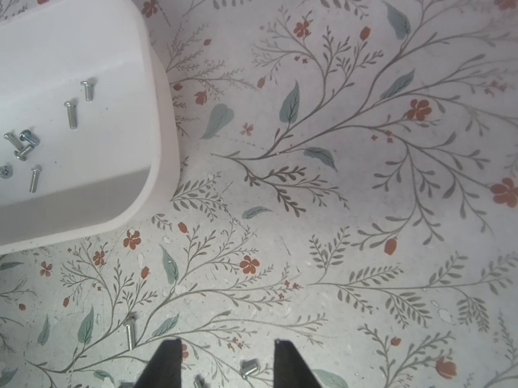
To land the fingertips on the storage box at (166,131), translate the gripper 43 mm to the left, 44 mm up and 127 mm forward.
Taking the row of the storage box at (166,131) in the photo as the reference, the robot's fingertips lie below it.
